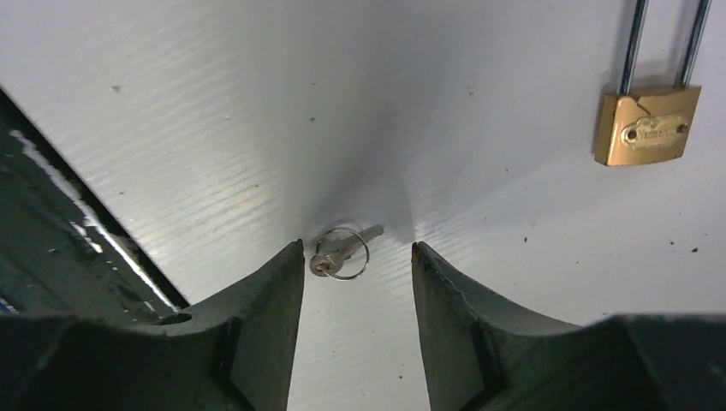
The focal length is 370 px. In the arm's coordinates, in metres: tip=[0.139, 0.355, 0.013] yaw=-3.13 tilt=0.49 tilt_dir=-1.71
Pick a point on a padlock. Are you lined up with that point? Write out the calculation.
Padlock: pixel (646, 115)
Where the gripper would land: (356, 241)
Gap right in the picture ≈ 0.102 m
Gap up in the picture ≈ 0.053 m
Picture right, in the arm's axes = (cos(yaw), sin(yaw)) = (cos(-3.13), sin(-3.13)) = (-1.000, -0.012)
Picture up, in the arm's axes = (-sin(yaw), cos(yaw)) = (0.012, -1.000)
Move = gap right · picture right + gap up · picture up = 0.102 · (-1.000, -0.012) + 0.053 · (0.012, -1.000) = (-0.101, -0.054) m
New position = tip + move = (0.139, 0.355) + (-0.101, -0.054) = (0.038, 0.301) m
Length of the move = √((-0.101)² + (-0.054)²) = 0.115 m
Lined up (within 0.02 m)? 0.115 ≥ 0.02, so no
